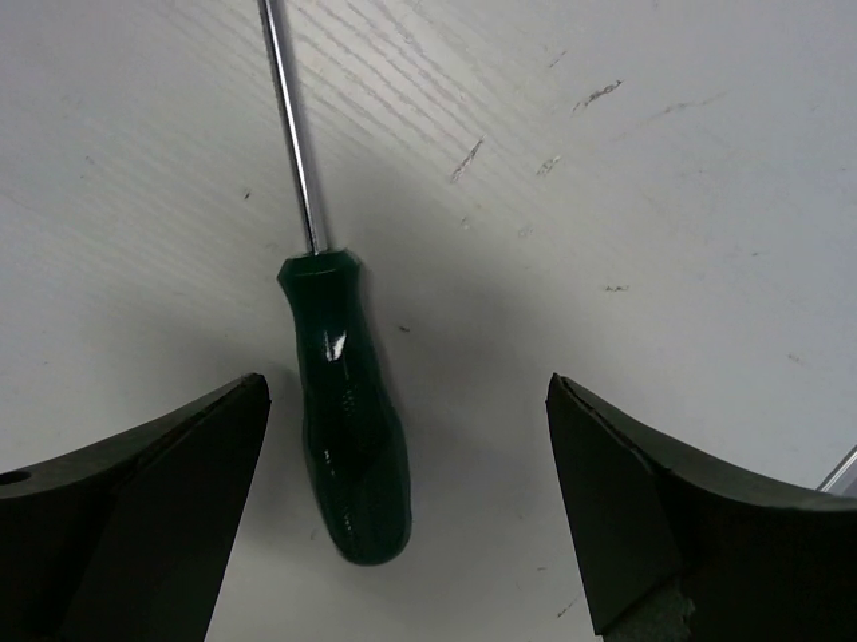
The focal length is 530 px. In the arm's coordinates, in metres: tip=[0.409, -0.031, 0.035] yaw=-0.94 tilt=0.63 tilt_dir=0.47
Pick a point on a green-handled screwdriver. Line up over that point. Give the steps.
Green-handled screwdriver: at (342, 415)
Spot straight below the gripper: (401, 361)
Gap right in the image ≈ -0.019 m
Gap up in the image ≈ -0.008 m
Image right, in the arm's axes = (cos(yaw), sin(yaw)) = (cos(-0.94), sin(-0.94)) = (0.590, -0.808)
Image up, in the arm's axes = (-sin(yaw), cos(yaw)) = (0.808, 0.590)
Move = gap right × image right + gap up × image up = -0.019 × (0.590, -0.808) + (-0.008) × (0.808, 0.590) = (-0.018, 0.011) m
New position = tip + move = (0.409, -0.031) + (-0.018, 0.011) = (0.391, -0.020) m
Distance to move = √((-0.018)² + 0.011²) = 0.021 m
Lined up already (within 0.02 m)? 0.021 ≥ 0.02, so no
